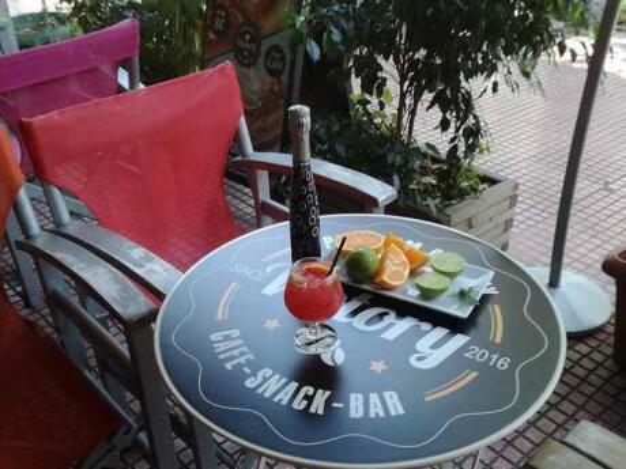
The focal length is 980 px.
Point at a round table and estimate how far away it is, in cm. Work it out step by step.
Location: (372, 366)
Edges: (155, 345), (559, 366)
Size in the image = sqrt((559 - 155)^2 + (366 - 345)^2) = 405 px
True size ≈ 62.3 cm
Distance from the camera = focal length * true size / size in the image = 980 * 62.3 / 405 = 150.8 cm
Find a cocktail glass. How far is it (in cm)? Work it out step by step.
Location: (313, 303)
Edges: (310, 257), (316, 354)
Size in the image = sqrt((316 - 310)^2 + (354 - 257)^2) = 97 px
True size ≈ 15.1 cm
Distance from the camera = focal length * true size / size in the image = 980 * 15.1 / 97 = 152.6 cm
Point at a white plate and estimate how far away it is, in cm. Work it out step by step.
Location: (438, 302)
Edges: (342, 282), (483, 291)
Size in the image = sqrt((483 - 342)^2 + (291 - 282)^2) = 141 px
True size ≈ 23.8 cm
Distance from the camera = focal length * true size / size in the image = 980 * 23.8 / 141 = 165.4 cm
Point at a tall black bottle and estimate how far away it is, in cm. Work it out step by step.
Location: (302, 189)
Edges: (298, 106), (306, 256)
Size in the image = sqrt((306 - 298)^2 + (256 - 106)^2) = 150 px
True size ≈ 25.1 cm
Distance from the camera = focal length * true size / size in the image = 980 * 25.1 / 150 = 164.0 cm
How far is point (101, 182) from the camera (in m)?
2.021
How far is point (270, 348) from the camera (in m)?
1.550
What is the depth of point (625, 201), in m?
3.164
